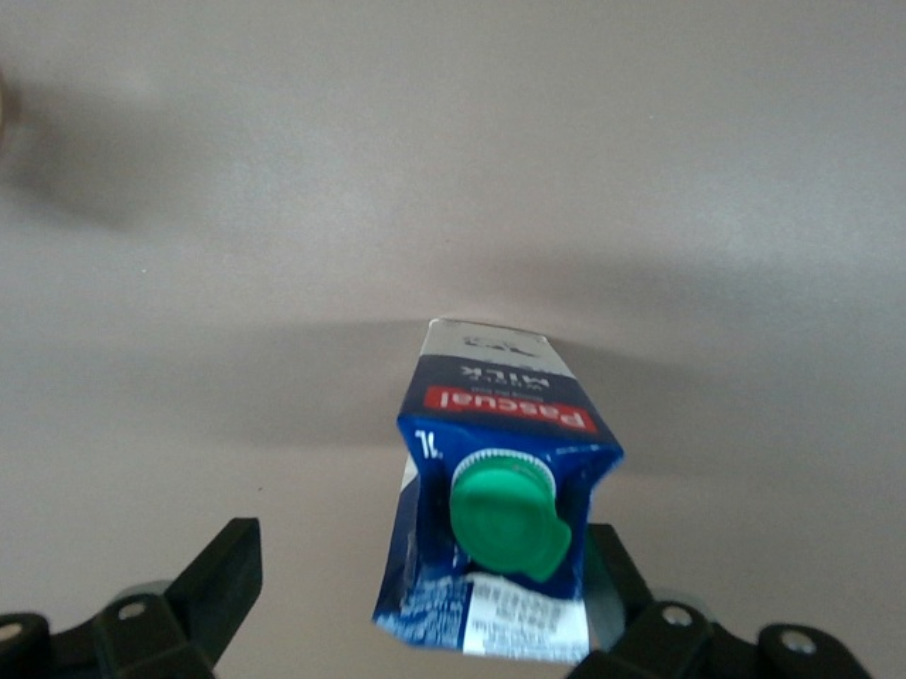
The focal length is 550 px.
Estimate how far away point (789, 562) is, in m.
0.385
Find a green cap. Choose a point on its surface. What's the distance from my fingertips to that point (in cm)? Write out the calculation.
Where the fingertips would meet: pixel (423, 552), depth ≈ 16.4 cm
Green cap: pixel (507, 526), depth ≈ 15.8 cm
Ahead = object depth − fingertip depth = 15.8 − 16.4 = -0.6 cm
Right of the fingertips ≈ 2.5 cm
Down from the fingertips ≈ -1.0 cm
Total distance = √(ahead² + right² + down²) = √((-0.6)² + 2.5² + (-1.0)²) = 2.8 cm
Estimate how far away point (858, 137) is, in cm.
32.8
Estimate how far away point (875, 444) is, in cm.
36.7
